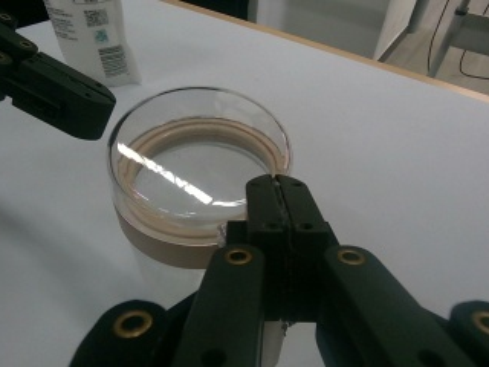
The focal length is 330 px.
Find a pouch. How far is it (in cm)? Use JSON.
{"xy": [90, 34], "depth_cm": 32.9}
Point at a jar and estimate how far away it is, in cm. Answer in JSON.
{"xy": [197, 164], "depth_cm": 14.3}
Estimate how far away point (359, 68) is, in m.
0.428
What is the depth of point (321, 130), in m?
0.330
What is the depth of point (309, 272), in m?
0.078
